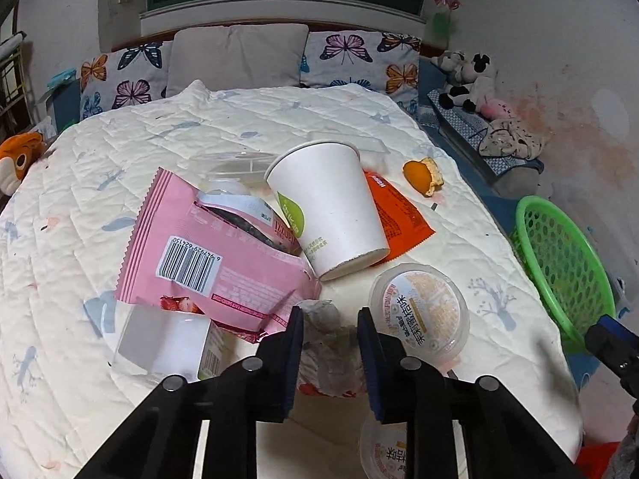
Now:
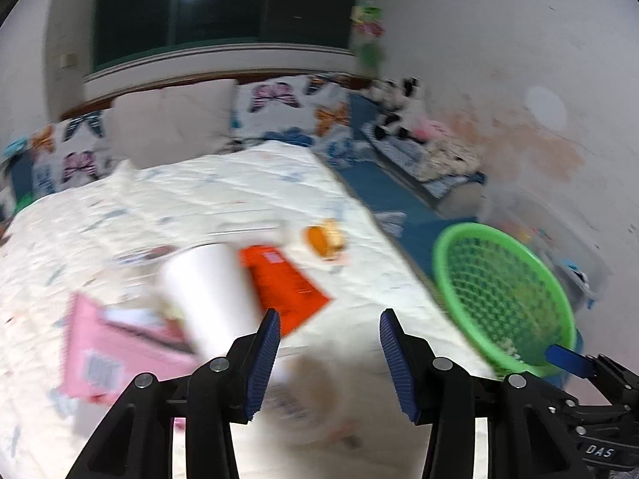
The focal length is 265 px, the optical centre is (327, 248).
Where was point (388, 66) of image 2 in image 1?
[459, 40]
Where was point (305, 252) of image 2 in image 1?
[403, 186]
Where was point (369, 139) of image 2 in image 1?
[435, 105]
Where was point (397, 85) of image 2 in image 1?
[467, 59]
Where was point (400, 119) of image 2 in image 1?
[467, 92]
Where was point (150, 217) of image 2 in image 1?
[230, 130]
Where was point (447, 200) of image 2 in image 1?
[505, 179]
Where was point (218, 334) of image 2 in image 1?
[346, 234]
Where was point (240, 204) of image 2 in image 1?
[331, 131]
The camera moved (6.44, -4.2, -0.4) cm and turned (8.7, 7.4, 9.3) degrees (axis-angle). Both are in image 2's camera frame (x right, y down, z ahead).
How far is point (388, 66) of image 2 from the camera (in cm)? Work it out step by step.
In image 1: (459, 40)
Lens distortion: too large to triangulate
Depth ~ 133.1 cm
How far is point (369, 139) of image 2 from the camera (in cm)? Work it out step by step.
In image 1: (435, 105)
Lens distortion: too large to triangulate
Depth ~ 129.2 cm
